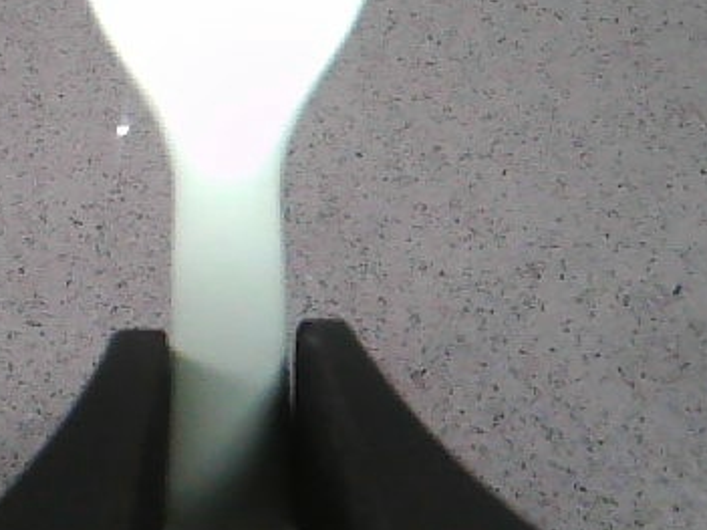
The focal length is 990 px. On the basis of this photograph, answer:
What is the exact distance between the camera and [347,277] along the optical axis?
0.451 metres

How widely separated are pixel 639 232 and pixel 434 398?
0.134m

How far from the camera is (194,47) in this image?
0.459 ft

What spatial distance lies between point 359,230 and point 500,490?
12.3 cm

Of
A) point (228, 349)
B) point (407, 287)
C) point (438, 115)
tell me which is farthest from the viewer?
point (438, 115)

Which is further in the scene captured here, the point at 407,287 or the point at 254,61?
the point at 407,287

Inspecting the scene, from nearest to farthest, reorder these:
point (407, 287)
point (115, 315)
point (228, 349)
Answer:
point (228, 349) < point (115, 315) < point (407, 287)

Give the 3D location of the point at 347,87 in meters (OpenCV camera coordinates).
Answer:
(-0.002, -0.088, 0.495)

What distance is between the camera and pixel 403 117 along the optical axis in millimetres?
495

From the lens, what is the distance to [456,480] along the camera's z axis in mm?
89

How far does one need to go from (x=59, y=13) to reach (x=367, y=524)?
0.448m

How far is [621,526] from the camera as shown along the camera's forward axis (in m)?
0.428

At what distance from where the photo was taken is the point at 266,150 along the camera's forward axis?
125 mm

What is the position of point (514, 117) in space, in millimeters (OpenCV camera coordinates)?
(79, -73, 507)

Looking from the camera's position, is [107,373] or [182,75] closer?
[107,373]

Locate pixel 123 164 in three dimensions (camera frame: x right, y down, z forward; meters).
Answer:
(-0.105, -0.045, 0.451)

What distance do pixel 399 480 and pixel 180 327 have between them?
0.113ft

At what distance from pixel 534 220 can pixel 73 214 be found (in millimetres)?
213

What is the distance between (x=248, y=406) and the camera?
11.4 centimetres

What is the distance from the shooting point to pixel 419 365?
1.445 feet

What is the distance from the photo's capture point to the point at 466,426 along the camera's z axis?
43.3cm

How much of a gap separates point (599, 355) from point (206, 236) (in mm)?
367

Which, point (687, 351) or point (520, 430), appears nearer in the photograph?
point (520, 430)
